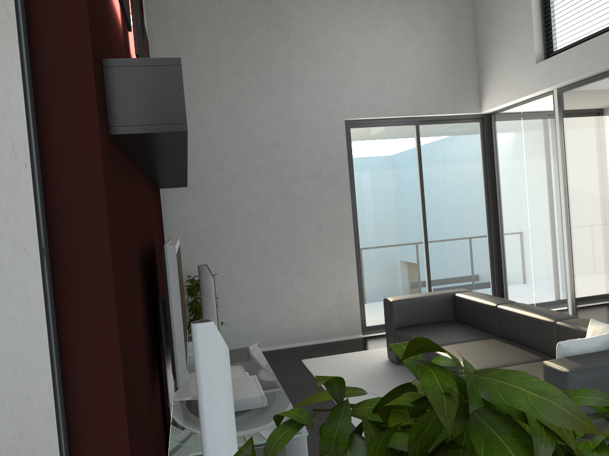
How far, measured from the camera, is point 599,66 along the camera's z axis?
4.87 metres

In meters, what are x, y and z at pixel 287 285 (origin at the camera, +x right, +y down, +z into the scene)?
(-0.20, 0.69, 6.32)

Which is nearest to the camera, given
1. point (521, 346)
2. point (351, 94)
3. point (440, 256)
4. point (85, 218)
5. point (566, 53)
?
point (85, 218)

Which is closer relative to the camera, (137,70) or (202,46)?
(137,70)

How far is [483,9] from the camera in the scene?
6.59 m

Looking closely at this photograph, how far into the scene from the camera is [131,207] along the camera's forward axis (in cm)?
267

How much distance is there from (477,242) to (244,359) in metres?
3.93

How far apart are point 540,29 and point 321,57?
96.3 inches

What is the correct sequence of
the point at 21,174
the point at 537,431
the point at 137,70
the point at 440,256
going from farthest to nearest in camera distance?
1. the point at 440,256
2. the point at 137,70
3. the point at 21,174
4. the point at 537,431

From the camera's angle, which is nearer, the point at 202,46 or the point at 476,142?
the point at 202,46

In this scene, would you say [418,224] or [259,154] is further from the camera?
[418,224]

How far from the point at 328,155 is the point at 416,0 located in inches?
89.6

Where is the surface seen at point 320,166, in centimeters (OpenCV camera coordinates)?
(20, -75, 639)

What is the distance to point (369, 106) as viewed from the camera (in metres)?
6.52

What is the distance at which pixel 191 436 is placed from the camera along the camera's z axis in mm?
2907

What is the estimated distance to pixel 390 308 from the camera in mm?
5230

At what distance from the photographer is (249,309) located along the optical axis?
622cm

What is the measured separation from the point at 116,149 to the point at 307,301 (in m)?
4.34

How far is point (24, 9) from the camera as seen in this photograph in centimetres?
178

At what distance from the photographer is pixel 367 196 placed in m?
6.63

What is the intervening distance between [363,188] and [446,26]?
2339 millimetres

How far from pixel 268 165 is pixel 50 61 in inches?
176

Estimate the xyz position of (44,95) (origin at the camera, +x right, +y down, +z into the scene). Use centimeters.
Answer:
(-89, -45, 180)
